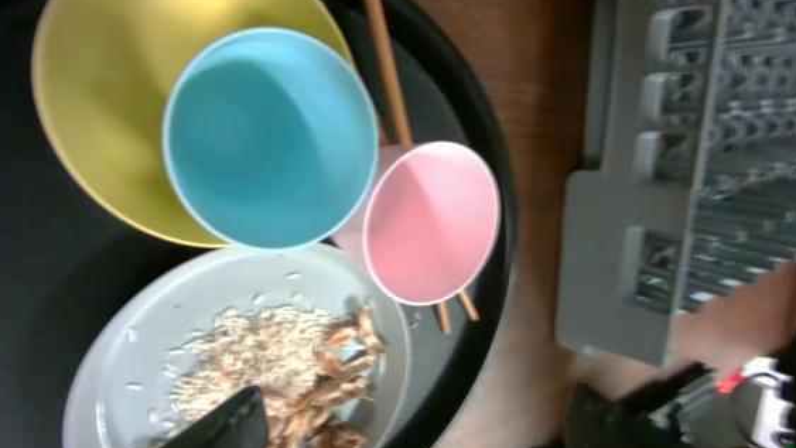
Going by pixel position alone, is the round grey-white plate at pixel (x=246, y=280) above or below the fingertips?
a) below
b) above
b)
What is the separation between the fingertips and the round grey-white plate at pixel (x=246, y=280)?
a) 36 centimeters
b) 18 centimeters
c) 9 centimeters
b)
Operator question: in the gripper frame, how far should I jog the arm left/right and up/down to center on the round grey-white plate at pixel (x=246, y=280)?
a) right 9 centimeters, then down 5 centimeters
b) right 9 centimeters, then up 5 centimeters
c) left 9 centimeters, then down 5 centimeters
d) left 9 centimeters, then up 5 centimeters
c)
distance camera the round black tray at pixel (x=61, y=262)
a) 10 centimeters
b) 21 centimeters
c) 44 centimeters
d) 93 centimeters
b)
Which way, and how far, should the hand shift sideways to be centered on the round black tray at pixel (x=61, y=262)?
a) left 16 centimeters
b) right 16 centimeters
a)
